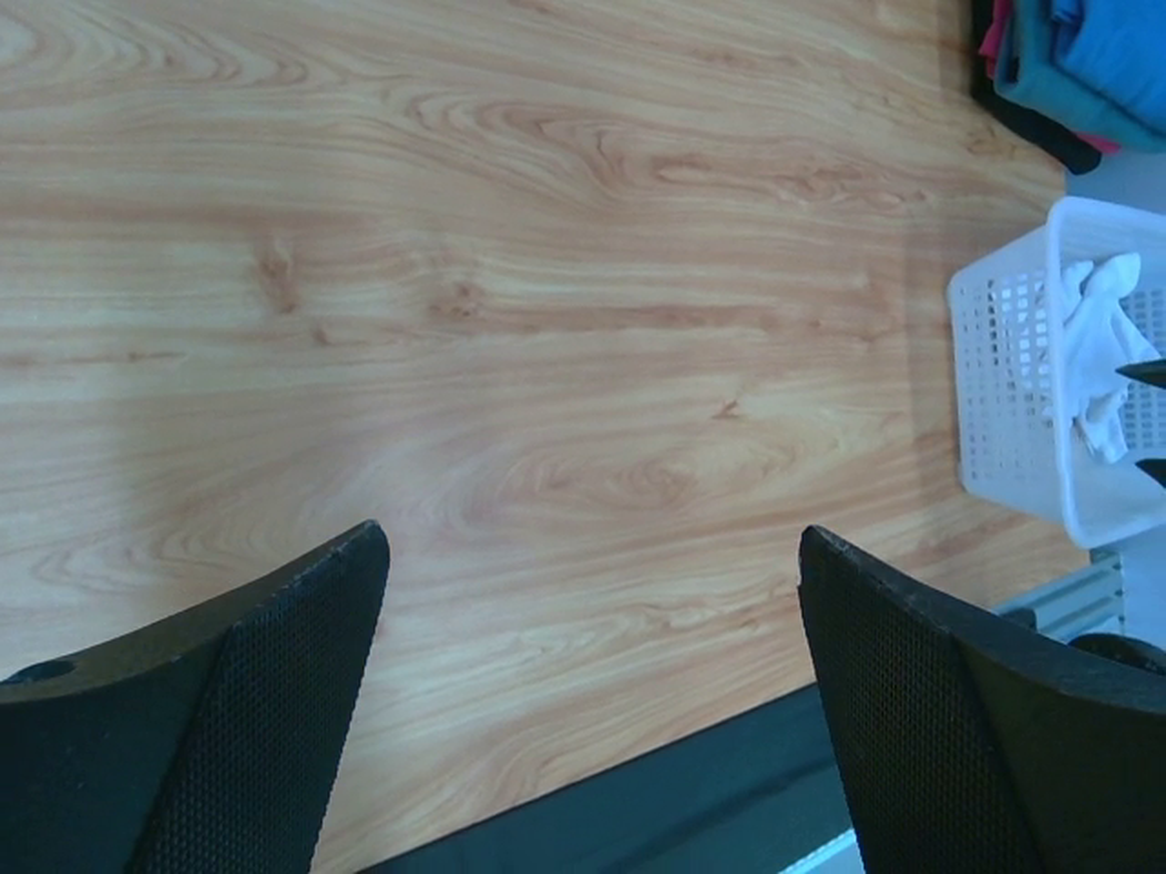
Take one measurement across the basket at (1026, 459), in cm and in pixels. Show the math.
Physical span ≈ 23.4 cm
Edges: (1056, 203), (1056, 521)
Span in pixels = 521 − 203 = 318 px
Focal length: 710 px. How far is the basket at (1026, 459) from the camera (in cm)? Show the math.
Depth = focal length × physical span / span in pixels = 710 × 23.4 / 318 = 52.2 cm
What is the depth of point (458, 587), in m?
0.369
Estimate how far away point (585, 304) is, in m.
0.413
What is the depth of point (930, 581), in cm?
59.7
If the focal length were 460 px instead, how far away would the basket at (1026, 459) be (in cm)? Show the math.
Depth = focal length × physical span / span in pixels = 460 × 23.4 / 318 = 33.8 cm
